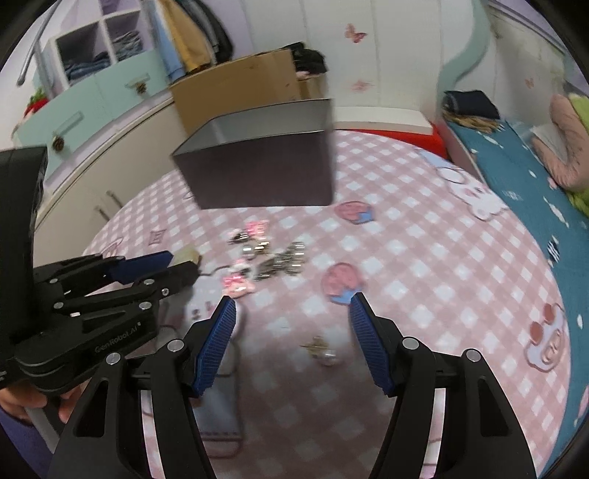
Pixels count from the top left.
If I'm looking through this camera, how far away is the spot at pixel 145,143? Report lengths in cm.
Estimated at 68.4 centimetres.
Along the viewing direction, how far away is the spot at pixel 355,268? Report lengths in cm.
Somewhere near 14.8 centimetres.
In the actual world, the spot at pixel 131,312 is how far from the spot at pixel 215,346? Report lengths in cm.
Roughly 4.6 centimetres in a straight line.
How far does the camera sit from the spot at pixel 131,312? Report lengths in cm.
Roughly 8.7 centimetres from the viewpoint.
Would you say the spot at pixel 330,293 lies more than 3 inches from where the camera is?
Yes.
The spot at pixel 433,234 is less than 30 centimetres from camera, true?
Yes.
